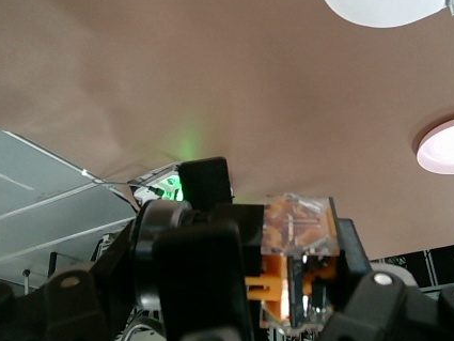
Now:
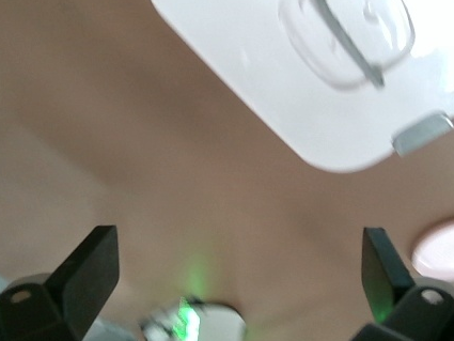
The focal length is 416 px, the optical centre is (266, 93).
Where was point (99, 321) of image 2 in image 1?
[87, 172]
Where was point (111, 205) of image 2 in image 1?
[97, 56]
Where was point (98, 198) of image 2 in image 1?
[82, 45]
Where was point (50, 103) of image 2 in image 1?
out of view
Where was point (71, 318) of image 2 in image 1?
on the gripper
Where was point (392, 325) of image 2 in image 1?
on the gripper
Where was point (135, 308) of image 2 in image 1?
[124, 167]
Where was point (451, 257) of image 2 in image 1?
out of view
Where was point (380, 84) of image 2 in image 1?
out of view
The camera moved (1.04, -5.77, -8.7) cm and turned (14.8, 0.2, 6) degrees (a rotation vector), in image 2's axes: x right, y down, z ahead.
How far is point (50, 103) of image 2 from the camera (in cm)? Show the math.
In image 1: out of view, so can't triangulate
Depth by eye ≈ 55.4 cm
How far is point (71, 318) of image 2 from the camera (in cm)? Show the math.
In image 1: it moves with the camera, so can't triangulate
Depth by eye ≈ 11.6 cm
